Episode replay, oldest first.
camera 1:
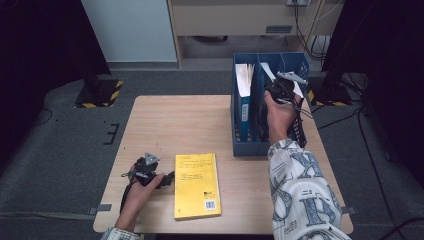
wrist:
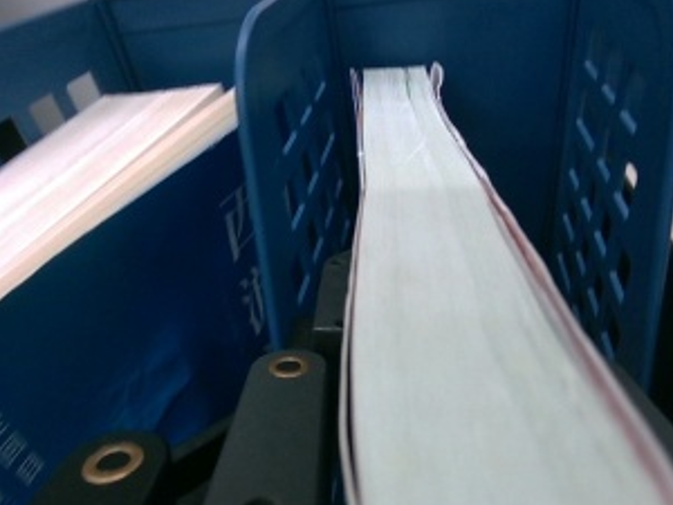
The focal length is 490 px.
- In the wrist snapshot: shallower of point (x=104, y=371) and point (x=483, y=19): Point (x=104, y=371)
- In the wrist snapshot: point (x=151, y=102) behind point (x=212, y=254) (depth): 23 millimetres
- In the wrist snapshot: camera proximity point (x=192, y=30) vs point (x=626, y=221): Point (x=626, y=221)
